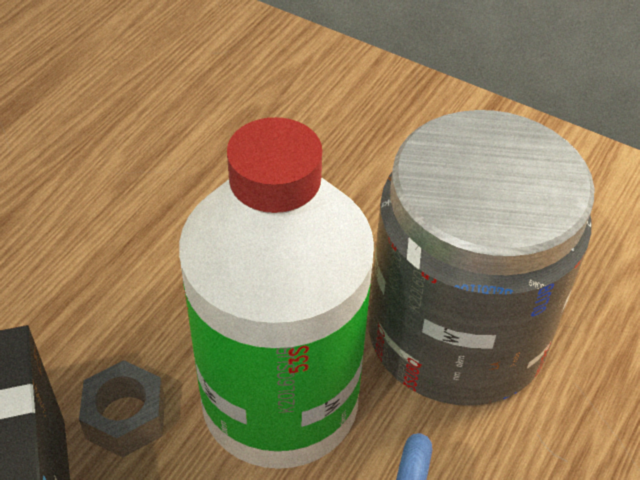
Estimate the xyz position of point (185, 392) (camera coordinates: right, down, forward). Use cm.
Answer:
(-5.9, 6.7, 41.0)

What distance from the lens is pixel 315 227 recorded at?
0.305 m

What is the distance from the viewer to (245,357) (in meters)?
0.327

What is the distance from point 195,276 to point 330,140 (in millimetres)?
214

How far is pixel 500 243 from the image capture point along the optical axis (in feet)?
1.084

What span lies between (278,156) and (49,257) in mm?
205

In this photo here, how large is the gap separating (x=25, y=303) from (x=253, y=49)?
0.213m

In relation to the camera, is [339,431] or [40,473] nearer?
[40,473]

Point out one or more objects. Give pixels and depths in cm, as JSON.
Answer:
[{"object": "bottle", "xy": [277, 299], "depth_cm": 30.6}]

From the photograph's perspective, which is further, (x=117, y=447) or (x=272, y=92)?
(x=272, y=92)

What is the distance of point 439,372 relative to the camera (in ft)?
1.268

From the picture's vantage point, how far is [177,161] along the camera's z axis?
501 millimetres

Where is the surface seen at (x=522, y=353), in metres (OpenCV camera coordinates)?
(0.082, 0.046, 0.378)

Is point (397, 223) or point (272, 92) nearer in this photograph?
point (397, 223)

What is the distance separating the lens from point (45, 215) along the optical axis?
1.556 ft

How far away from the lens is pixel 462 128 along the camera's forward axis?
0.368 metres

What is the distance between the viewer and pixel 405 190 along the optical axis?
0.346 m

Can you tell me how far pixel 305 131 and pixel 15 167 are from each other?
0.819ft
